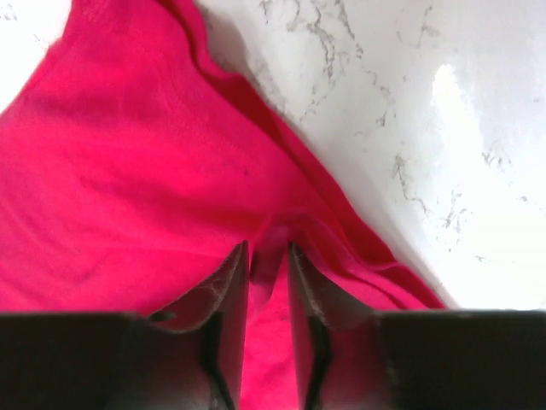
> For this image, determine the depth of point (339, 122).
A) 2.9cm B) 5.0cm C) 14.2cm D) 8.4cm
C) 14.2cm
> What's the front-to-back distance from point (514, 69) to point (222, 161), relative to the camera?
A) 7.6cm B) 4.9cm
B) 4.9cm
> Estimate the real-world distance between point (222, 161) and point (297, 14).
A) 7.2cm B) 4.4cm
A) 7.2cm
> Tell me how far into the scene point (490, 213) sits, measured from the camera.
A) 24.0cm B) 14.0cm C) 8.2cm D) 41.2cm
B) 14.0cm
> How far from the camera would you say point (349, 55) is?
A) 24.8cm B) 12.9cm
B) 12.9cm
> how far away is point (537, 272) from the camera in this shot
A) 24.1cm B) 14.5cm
B) 14.5cm
